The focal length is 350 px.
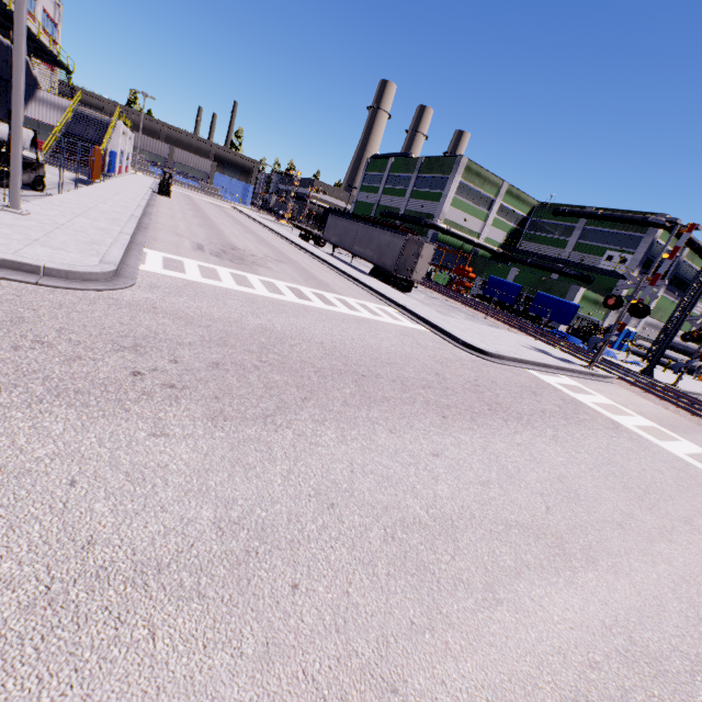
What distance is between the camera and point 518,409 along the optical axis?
29.0 ft

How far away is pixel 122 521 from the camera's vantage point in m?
2.81

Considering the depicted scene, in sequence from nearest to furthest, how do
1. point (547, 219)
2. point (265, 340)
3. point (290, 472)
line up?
point (290, 472) < point (265, 340) < point (547, 219)

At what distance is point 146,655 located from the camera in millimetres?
2102

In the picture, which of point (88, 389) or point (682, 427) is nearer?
point (88, 389)

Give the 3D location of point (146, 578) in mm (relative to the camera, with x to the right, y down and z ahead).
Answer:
(-1449, 1612, 2486)

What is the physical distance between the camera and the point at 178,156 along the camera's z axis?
71.4 metres

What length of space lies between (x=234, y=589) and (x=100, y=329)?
4.80 metres

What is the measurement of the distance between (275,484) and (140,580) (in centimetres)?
146

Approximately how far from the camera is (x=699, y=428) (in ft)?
47.5

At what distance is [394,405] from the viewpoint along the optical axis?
21.7 ft

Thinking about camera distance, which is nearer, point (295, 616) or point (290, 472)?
point (295, 616)

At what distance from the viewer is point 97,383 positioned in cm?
432

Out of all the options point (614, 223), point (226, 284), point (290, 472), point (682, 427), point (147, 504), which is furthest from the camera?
point (614, 223)

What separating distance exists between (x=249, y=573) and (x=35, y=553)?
4.77 ft

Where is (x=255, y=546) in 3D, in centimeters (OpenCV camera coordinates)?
(-82, 167, 299)

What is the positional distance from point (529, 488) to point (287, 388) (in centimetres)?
410

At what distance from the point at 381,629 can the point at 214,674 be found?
4.00 feet

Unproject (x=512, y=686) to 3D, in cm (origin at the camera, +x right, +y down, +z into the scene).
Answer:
(121, 251, 263)

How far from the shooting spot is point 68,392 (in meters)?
4.00

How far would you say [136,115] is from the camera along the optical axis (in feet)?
237

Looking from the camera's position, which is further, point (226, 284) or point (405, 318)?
point (405, 318)

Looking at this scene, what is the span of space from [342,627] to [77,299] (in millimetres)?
6791
